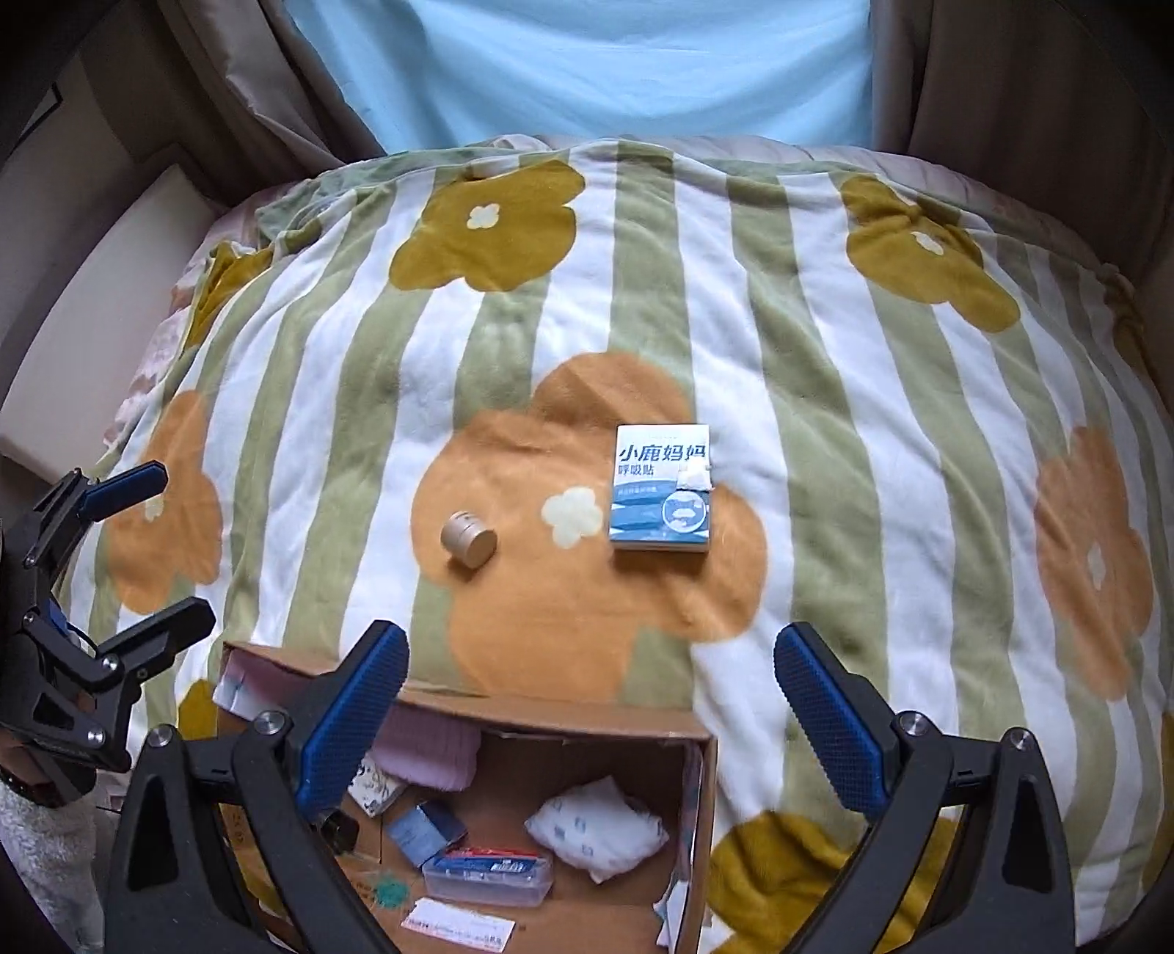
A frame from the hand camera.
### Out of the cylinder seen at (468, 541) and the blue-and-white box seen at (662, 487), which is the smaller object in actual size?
cylinder

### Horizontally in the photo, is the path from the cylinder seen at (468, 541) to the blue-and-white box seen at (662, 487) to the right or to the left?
right

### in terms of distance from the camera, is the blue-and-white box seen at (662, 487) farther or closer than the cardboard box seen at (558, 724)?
farther

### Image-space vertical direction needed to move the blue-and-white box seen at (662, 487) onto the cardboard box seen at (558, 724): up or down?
down

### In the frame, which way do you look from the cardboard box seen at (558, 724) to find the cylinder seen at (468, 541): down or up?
up

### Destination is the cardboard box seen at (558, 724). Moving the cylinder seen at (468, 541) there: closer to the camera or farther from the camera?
closer

